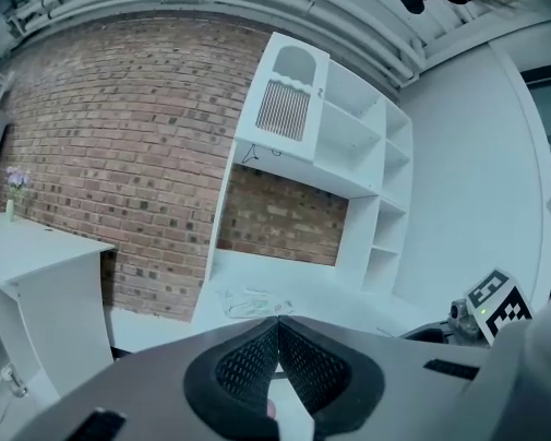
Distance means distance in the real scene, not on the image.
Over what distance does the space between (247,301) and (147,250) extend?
681 mm

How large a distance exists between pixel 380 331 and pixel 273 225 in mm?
682

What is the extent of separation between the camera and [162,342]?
676 mm

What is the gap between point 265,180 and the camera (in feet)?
2.880

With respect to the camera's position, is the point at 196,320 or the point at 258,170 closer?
the point at 196,320

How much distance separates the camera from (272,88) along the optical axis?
561 millimetres

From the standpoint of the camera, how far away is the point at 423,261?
916 millimetres

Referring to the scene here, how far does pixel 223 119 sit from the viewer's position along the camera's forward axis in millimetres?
806

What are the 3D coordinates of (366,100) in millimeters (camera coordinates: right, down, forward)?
(555, -753, 849)

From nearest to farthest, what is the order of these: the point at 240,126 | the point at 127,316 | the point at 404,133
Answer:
the point at 240,126 < the point at 127,316 < the point at 404,133

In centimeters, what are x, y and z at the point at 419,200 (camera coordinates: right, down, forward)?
(109.6, -18.1, 103.7)

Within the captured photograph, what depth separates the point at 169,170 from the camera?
733 mm

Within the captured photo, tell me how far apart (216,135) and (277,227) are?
0.589 m

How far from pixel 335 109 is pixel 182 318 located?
1311 mm

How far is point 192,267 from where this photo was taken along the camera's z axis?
0.771 m

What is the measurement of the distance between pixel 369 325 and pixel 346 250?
511mm

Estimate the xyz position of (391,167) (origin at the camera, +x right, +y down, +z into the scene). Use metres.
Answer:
(0.768, -0.369, 0.966)

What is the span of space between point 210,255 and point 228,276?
147mm

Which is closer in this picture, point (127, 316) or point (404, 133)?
point (127, 316)

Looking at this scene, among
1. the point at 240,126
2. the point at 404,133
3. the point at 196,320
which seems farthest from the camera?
the point at 404,133

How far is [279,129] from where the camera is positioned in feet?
1.871

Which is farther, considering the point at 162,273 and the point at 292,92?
the point at 162,273

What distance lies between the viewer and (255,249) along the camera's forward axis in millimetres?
867
